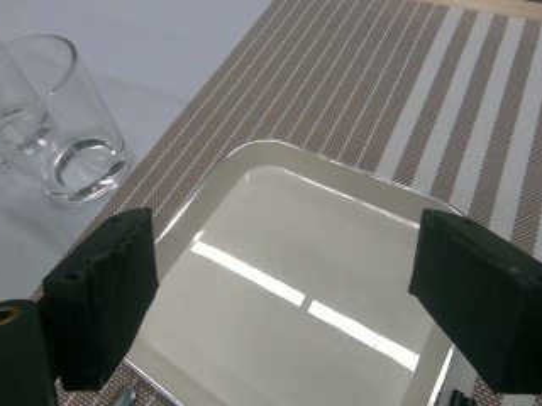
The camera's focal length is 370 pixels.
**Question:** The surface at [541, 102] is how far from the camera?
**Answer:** 252 millimeters

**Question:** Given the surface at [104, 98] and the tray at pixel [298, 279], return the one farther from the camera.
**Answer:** The surface at [104, 98]

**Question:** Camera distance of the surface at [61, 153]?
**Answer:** 204 millimeters

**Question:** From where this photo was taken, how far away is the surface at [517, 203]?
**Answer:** 215 millimeters

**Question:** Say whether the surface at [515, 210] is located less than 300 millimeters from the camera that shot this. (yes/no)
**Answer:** Yes

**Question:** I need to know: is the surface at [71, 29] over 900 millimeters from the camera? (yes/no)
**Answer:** No

